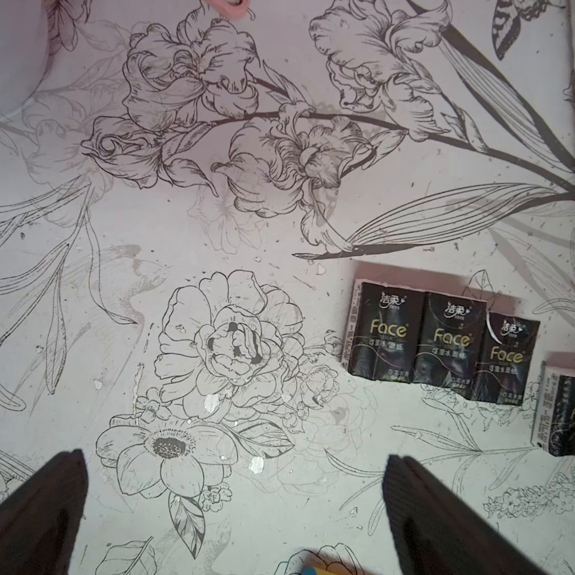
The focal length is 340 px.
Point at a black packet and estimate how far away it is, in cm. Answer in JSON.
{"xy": [503, 358], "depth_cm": 24.8}
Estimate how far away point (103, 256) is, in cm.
22.8
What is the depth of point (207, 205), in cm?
23.6
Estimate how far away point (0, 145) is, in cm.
21.8
